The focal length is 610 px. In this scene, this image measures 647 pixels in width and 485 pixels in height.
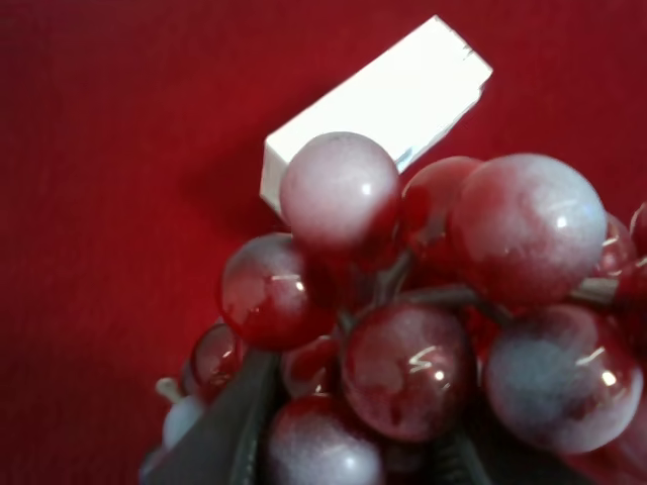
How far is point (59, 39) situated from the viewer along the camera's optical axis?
0.343 metres

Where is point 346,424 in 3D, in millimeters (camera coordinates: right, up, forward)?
(3, -25, 85)

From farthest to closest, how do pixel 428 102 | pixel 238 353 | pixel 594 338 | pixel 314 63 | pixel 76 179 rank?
pixel 314 63
pixel 76 179
pixel 428 102
pixel 238 353
pixel 594 338

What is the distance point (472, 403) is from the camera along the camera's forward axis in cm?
8.9

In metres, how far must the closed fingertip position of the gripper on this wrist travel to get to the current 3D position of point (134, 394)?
0.190

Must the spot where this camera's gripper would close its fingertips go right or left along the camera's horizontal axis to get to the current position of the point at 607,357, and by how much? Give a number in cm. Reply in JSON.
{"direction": "right", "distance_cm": 3.0}

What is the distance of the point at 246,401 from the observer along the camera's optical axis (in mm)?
93

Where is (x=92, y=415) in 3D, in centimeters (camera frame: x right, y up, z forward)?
(-10.4, -7.6, 27.6)

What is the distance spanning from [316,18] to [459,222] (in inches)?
12.76

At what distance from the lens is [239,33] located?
36.2cm

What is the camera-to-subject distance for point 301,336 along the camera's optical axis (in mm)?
95

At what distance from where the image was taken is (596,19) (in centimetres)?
40.9

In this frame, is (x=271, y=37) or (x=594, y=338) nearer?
(x=594, y=338)

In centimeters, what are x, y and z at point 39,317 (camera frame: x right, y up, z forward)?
(-13.2, -3.4, 28.8)

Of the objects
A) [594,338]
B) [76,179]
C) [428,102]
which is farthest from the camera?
[76,179]

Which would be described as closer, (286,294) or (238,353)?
(286,294)

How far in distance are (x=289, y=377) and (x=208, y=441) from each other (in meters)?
0.019

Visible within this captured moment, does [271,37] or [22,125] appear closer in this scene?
[22,125]

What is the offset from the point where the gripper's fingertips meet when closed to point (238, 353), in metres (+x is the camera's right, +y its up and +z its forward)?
(-0.022, 0.005, 0.010)

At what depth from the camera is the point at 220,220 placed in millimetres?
318

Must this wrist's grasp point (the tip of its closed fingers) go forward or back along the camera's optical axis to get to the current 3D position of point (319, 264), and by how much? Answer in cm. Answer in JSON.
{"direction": "back", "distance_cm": 2.4}

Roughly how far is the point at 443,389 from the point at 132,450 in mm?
229

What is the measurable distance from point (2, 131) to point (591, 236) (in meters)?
0.318

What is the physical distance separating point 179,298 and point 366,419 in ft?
0.757

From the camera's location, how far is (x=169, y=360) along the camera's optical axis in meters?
0.289

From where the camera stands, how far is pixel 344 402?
8.9cm
